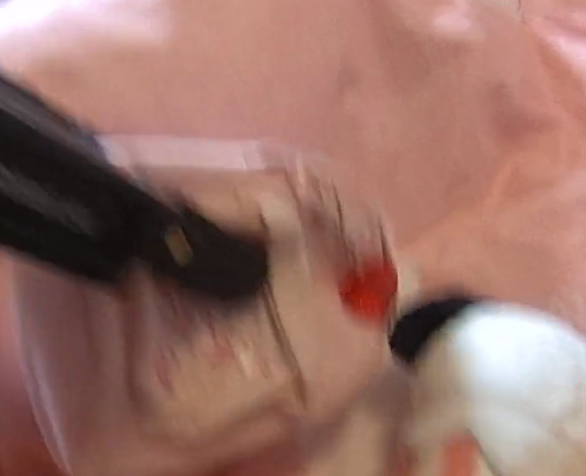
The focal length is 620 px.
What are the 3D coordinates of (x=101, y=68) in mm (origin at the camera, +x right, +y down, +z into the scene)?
(-71, -65, 224)

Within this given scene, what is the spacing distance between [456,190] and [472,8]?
105mm

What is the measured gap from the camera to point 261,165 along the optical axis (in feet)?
0.575

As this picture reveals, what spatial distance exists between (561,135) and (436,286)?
0.410 ft

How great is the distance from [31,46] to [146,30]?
45mm

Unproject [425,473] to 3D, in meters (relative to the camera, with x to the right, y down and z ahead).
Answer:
(0.039, 0.068, 0.173)

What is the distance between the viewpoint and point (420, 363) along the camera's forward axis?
20.6 centimetres

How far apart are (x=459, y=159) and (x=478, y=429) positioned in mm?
160

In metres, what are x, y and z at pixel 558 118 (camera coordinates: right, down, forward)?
(0.143, -0.071, 0.326)

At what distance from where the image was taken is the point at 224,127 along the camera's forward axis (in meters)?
0.237

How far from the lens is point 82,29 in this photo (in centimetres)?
23.5

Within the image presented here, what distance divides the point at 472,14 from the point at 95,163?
0.899 feet

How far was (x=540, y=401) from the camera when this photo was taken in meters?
0.171

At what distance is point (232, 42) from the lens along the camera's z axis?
0.815 ft

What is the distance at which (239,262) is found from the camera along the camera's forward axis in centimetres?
15.0

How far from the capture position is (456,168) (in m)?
0.298

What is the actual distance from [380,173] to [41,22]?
6.46 inches

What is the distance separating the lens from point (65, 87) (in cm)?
21.8
